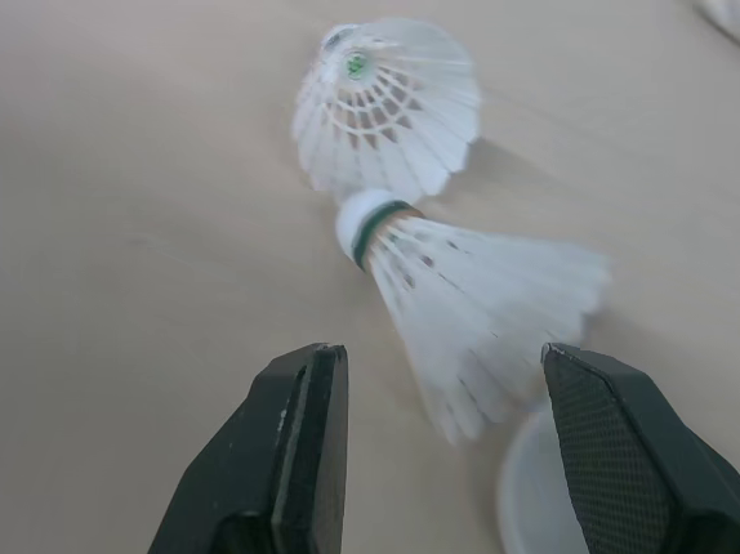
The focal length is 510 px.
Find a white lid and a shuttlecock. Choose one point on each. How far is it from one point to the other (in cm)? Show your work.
White lid: at (361, 205), depth ≈ 16.4 cm
Shuttlecock: at (476, 302), depth ≈ 15.1 cm
Gap in the image plane ≈ 4.7 cm
Depth gap = 16.4 - 15.1 = 1.3 cm
Straight-line distance = √(gap in the image plane² + depth gap²) = √(4.7² + 1.3²) = 4.9 cm
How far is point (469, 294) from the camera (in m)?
0.152
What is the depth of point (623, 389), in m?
0.074
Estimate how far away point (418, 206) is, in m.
0.204
